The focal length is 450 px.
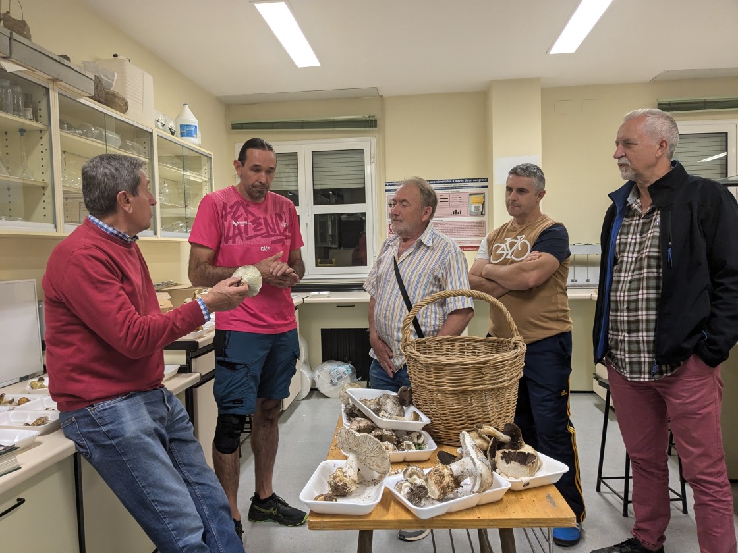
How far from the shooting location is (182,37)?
10.3 feet

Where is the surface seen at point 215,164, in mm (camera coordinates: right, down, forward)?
(-1504, -1092, 4395)

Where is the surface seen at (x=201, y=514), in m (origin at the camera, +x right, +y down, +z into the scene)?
(-0.52, 0.74, 1.40)

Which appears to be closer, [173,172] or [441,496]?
[441,496]

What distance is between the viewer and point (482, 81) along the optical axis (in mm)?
4133

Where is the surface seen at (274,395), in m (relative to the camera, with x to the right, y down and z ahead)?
(-0.43, 0.54, 2.04)

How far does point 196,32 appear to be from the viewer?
3068 millimetres

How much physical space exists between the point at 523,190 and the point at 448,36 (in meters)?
1.93

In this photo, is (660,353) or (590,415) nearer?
(660,353)

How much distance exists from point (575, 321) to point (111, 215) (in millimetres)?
3872

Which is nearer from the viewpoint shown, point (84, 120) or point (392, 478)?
point (392, 478)

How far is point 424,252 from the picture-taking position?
5.81ft

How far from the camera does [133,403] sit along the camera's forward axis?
4.16 feet

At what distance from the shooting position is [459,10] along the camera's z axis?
2.88 meters

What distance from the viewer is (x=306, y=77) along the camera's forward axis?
3.96 m

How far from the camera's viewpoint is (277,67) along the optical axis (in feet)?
12.2

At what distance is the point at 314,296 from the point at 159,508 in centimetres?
300

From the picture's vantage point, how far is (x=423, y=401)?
3.92ft

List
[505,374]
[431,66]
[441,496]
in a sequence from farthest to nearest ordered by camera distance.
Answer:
[431,66] → [505,374] → [441,496]

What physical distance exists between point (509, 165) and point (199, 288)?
2896 millimetres

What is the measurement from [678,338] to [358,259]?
11.3 ft

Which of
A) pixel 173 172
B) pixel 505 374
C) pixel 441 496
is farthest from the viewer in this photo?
pixel 173 172

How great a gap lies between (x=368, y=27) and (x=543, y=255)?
7.17ft
